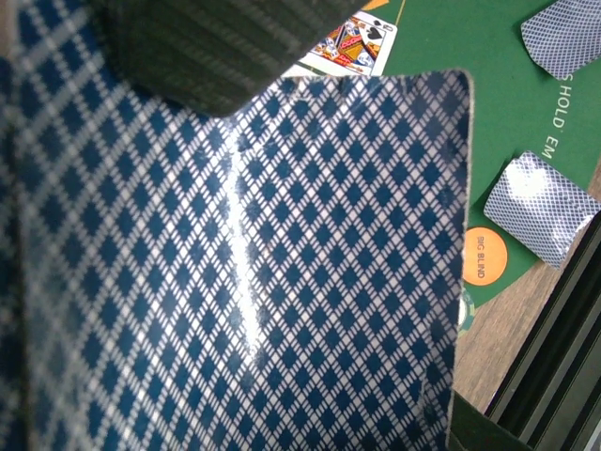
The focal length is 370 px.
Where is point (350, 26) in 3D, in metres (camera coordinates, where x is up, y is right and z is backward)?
(0.164, 0.038, -0.297)

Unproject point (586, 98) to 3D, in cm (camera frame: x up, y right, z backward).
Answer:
(11.7, 25.3, -32.6)

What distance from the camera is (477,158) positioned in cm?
31.3

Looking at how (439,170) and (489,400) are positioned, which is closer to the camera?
(439,170)

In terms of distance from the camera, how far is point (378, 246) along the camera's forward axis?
5.4cm

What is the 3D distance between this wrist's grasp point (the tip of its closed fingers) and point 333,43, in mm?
272

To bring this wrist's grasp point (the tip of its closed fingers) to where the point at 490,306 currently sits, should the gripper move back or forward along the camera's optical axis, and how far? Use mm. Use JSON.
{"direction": "forward", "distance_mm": 217}

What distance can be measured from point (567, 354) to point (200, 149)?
1.265 ft

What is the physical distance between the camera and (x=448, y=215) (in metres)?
0.052

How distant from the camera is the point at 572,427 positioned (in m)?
0.317

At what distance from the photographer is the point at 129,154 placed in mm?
45

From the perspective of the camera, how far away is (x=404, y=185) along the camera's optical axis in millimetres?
52

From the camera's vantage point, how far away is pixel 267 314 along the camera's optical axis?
52mm

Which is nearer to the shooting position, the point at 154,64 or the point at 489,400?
the point at 154,64

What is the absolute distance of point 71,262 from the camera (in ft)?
0.139

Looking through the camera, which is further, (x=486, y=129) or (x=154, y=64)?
(x=486, y=129)

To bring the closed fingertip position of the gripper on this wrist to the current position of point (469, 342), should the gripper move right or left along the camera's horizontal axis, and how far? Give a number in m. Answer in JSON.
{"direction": "right", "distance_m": 0.138}

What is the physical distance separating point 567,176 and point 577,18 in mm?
140

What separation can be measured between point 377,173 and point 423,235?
0.011 metres

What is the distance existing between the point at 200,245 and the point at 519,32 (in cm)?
38.2

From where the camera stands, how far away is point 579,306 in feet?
1.073

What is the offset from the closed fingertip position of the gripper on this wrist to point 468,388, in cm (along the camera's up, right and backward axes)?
(-10.0, 13.7, -21.2)

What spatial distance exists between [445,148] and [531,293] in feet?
1.071

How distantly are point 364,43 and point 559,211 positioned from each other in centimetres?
21.4

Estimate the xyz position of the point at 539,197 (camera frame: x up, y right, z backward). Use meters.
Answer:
(0.026, 0.196, -0.304)
